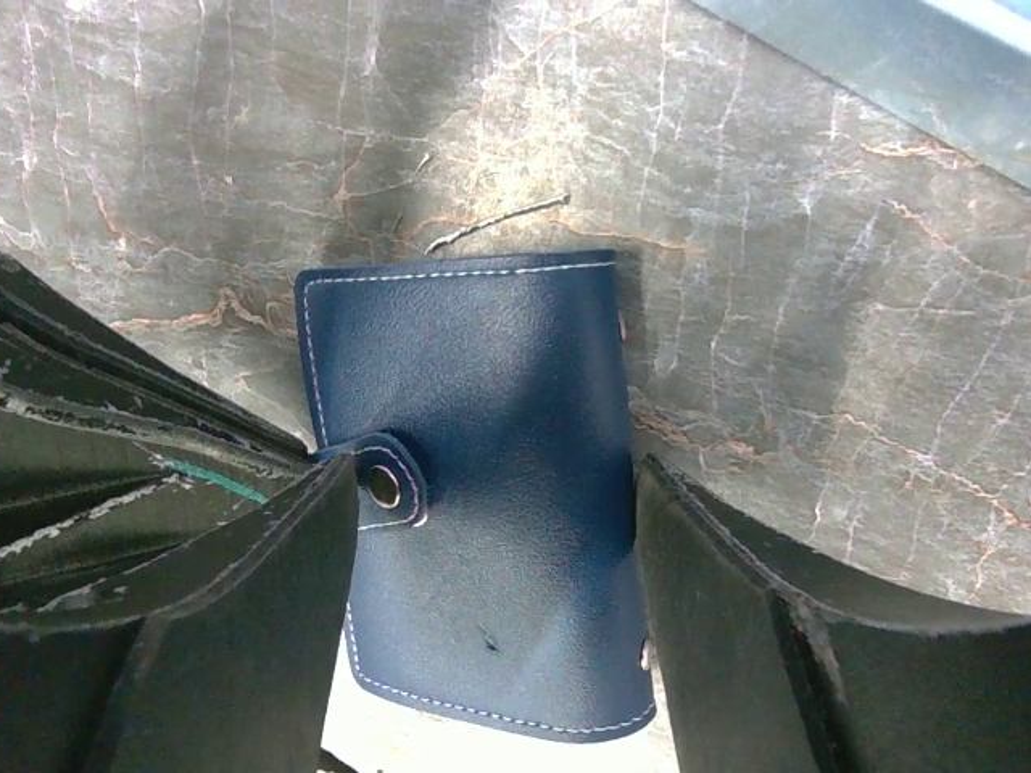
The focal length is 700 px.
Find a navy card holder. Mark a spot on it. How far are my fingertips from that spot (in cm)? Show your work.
Where the fingertips would meet: pixel (495, 467), depth ≈ 15.0 cm
Navy card holder: pixel (461, 350), depth ≈ 14.4 cm
Ahead = object depth - fingertip depth = 14.4 - 15.0 = -0.6 cm
Right of the fingertips ≈ -0.7 cm
Down from the fingertips ≈ -2.5 cm
Total distance = √(ahead² + right² + down²) = √((-0.6)² + (-0.7)² + (-2.5)²) = 2.7 cm
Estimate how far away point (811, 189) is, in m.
0.133
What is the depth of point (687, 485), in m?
0.121
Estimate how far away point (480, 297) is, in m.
0.141
